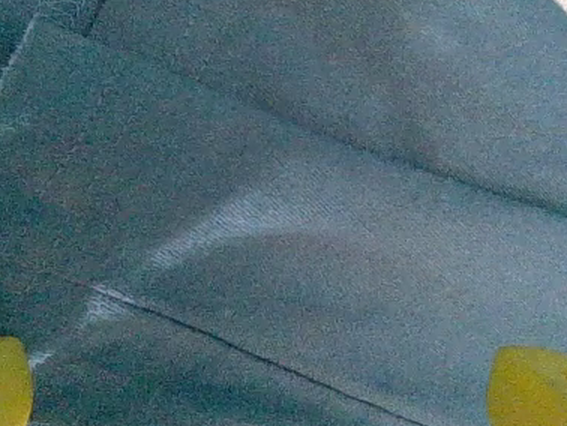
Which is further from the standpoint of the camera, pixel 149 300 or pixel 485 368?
pixel 485 368

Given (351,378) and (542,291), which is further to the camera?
(542,291)

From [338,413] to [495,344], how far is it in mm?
52

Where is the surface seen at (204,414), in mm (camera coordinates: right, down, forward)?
(-17, 43, 127)

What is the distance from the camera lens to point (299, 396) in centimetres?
14.1

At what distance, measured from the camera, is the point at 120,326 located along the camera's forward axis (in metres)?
0.113

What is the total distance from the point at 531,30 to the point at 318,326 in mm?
95

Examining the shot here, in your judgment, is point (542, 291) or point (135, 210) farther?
point (542, 291)

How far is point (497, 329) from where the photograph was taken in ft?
0.550

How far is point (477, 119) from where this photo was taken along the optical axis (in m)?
0.151

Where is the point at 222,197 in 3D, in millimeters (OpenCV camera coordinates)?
(-12, -3, 116)

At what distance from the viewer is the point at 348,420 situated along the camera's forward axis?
0.492ft

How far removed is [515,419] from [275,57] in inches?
3.12

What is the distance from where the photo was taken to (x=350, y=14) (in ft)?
0.420

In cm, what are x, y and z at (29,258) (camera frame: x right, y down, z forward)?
(-4.5, 0.8, 10.2)

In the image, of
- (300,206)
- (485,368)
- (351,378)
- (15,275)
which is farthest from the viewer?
(485,368)

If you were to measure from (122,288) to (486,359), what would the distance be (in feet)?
0.351

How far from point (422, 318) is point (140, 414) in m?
0.074

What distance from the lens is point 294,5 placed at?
122 millimetres

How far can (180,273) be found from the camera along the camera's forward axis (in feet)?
0.384

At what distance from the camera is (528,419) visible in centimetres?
8.6

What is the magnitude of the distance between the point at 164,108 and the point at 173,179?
1.4 centimetres

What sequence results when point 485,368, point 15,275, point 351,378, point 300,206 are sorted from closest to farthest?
point 15,275
point 300,206
point 351,378
point 485,368
